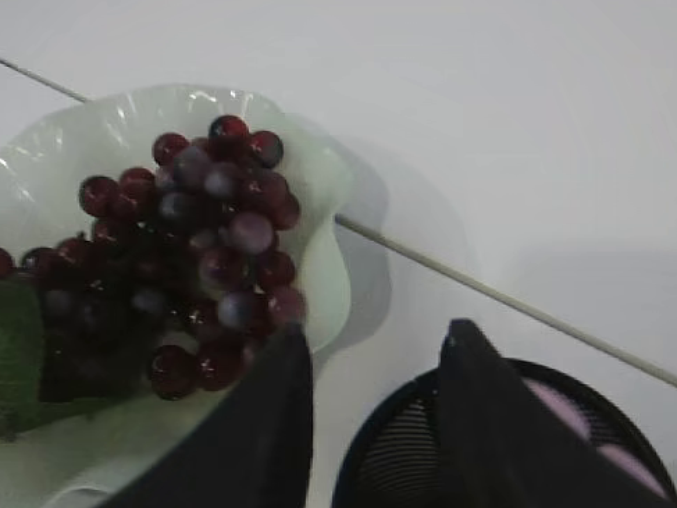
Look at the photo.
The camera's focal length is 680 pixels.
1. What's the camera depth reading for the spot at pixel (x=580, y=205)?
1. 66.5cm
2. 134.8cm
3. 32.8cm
3. 32.8cm
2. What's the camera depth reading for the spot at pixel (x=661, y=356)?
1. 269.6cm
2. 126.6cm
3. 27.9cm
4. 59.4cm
3. 27.9cm
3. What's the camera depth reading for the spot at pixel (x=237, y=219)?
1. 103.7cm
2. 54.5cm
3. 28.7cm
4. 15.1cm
3. 28.7cm
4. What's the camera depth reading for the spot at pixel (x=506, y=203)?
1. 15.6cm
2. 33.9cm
2. 33.9cm
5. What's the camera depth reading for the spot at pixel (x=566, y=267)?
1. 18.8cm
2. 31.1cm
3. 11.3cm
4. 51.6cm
2. 31.1cm
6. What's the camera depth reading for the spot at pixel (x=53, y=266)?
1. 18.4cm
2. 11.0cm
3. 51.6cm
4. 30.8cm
4. 30.8cm
